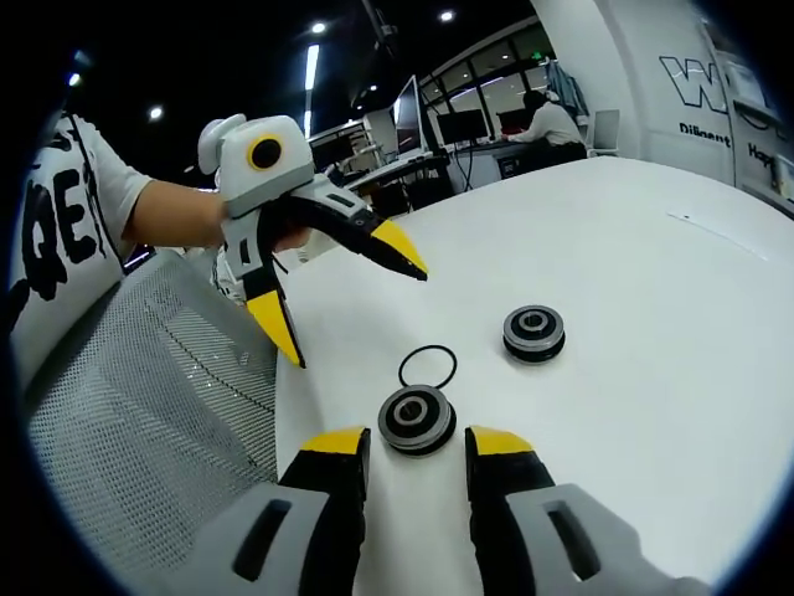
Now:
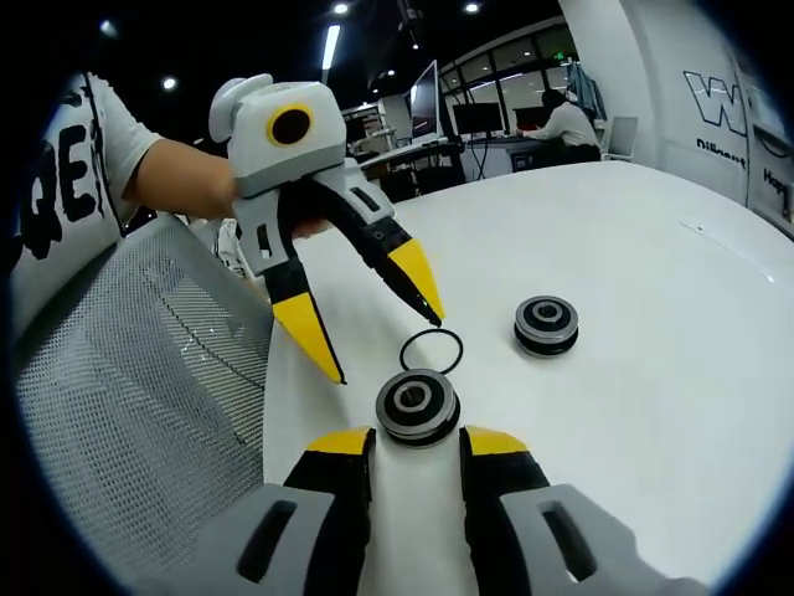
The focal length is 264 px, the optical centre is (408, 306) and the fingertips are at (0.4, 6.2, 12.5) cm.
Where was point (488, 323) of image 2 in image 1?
[478, 335]
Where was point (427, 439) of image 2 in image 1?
[427, 448]
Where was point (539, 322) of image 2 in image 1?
[525, 332]
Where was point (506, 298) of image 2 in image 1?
[496, 309]
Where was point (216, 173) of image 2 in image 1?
[209, 208]
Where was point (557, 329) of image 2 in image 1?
[544, 337]
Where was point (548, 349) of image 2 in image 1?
[537, 356]
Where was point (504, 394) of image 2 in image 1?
[497, 401]
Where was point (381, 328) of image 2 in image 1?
[379, 346]
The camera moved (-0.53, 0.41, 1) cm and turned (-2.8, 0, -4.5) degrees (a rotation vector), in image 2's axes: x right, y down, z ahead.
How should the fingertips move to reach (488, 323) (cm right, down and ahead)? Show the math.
In image 1: (478, 335)
Lens distortion: small
Without the rotation = (478, 335) rotated by (2.8, 0, 4.5) degrees = (476, 327)
Parallax in x = 476 - 488 = -12 px
Pixels from centre = 476 - 408 = 68 px
Depth = (focal length * move right - pixels from centre * move ahead) / parallax = (264 * (-0.53) - 68 * 1) / (-12) = (-139.92 - 68) / (-12) = -207.92 / (-12) = 17.3 cm
Right of the camera ≈ 5.4 cm
Down from the camera ≈ 1.1 cm
Offset = (right, down, depth) - fingertips = (5.4, 1.1, 17.3) - (0.4, 6.2, 12.5) = (5.0, -5.1, 4.8) cm
Between the fingers? no
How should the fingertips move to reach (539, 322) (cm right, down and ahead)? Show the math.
In image 1: (525, 332)
Lens distortion: too large to triangulate
Estimated depth ≈ 14.4 cm
Right of the camera ≈ 7.8 cm
Down from the camera ≈ 0.9 cm
Offset = (right, down, depth) - fingertips = (7.8, 0.9, 14.4) - (0.4, 6.2, 12.5) = (7.4, -5.3, 1.9) cm
Between the fingers? no
